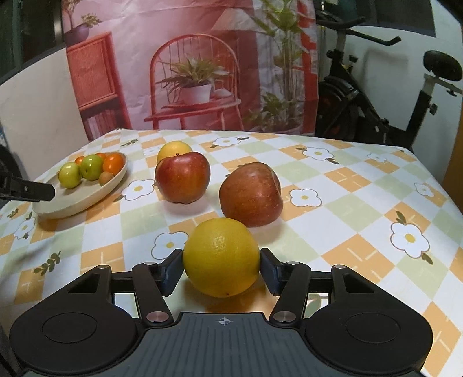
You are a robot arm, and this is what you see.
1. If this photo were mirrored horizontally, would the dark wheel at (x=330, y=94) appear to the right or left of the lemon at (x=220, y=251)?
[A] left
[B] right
A
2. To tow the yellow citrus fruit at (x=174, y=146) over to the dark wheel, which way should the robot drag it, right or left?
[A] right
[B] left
A
